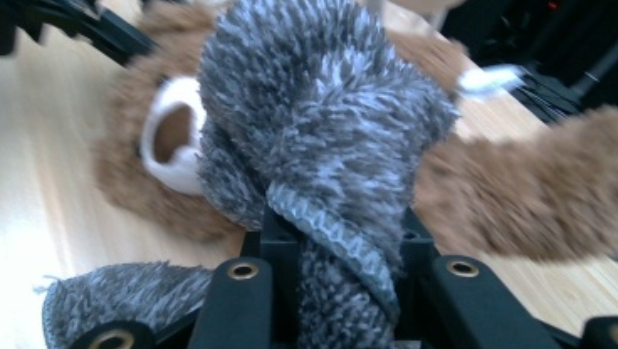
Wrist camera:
Q: Estimate depth: the cloth at (321, 141). Answer in centimetres. No need to be exact. Don't use digits.
A: Eight centimetres.
Q: Estimate depth: the spot at pixel (583, 47). Answer in centimetres. No need to be exact. Don't use digits.
A: One hundred eighty-four centimetres.
Q: Estimate depth: the spot at pixel (481, 59). Answer in centimetres. No need to be exact. Don't use digits.
A: One hundred sixty-nine centimetres.
Q: Estimate depth: the spot at pixel (580, 267). Answer in centimetres. No need to be exact. Don't use digits.
A: Thirty-two centimetres.
Q: Estimate depth: the spot at pixel (499, 61). Answer in centimetres. No need to be exact. Don't use digits.
A: One hundred seventy-six centimetres.
